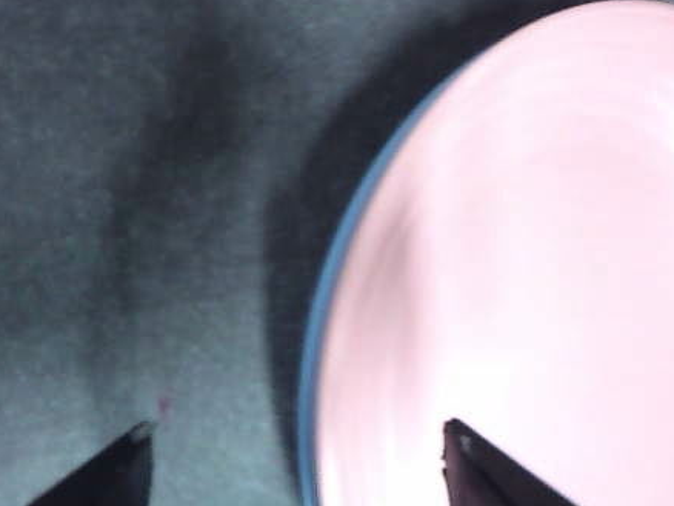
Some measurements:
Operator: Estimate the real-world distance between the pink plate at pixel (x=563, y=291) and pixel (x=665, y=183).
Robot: About 4.8 centimetres apart.
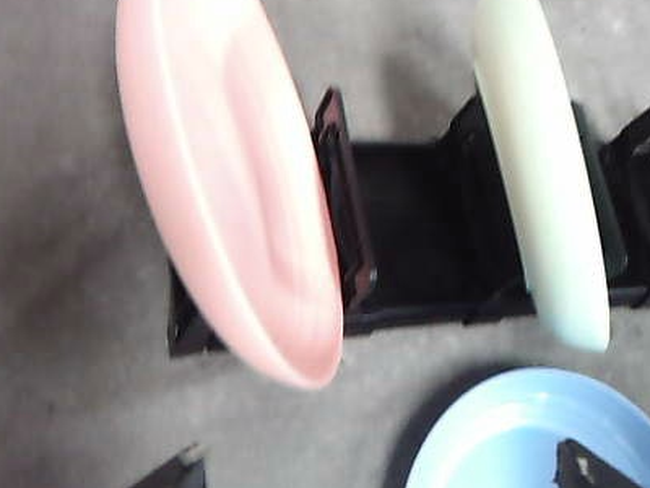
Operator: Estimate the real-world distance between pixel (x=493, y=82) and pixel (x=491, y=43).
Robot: About 1.7 centimetres apart.
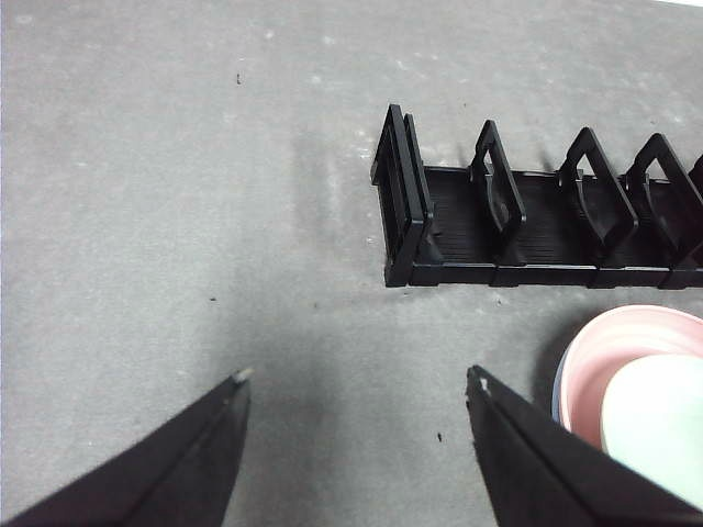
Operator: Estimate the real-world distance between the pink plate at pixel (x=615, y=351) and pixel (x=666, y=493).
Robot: About 32.8 centimetres apart.
